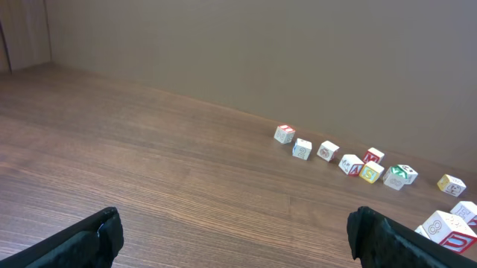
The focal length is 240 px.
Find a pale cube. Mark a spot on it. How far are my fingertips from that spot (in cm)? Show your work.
Where the fingertips would meet: pixel (236, 220), depth ~ 9.5 cm
Pale cube: pixel (302, 148), depth ~ 49.1 cm
Ahead = object depth - fingertip depth = 49.1 - 9.5 = 39.6 cm
Right of the fingertips ~ 12.8 cm
Down from the fingertips ~ -0.5 cm
Total distance = sqrt(ahead**2 + right**2 + down**2) = sqrt(39.6**2 + 12.8**2 + (-0.5)**2) = 41.6 cm
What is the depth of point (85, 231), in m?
0.07
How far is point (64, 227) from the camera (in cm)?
25.8
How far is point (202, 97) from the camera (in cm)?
64.1
